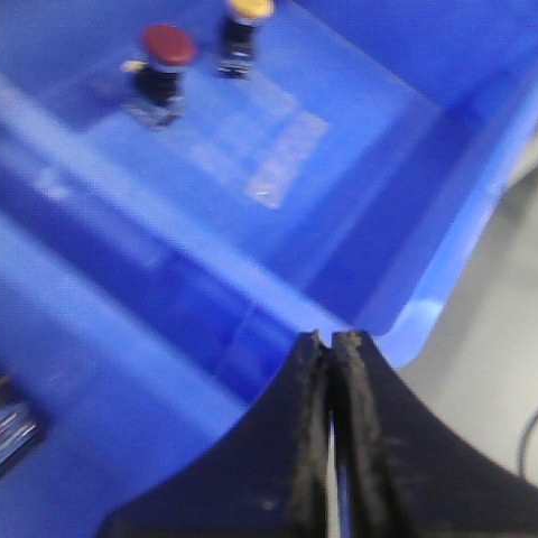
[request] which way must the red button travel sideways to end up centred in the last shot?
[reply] Right
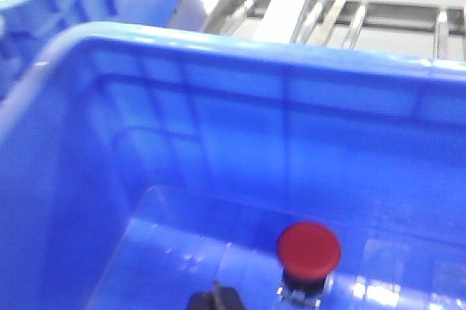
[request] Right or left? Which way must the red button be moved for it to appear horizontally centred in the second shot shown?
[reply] Left
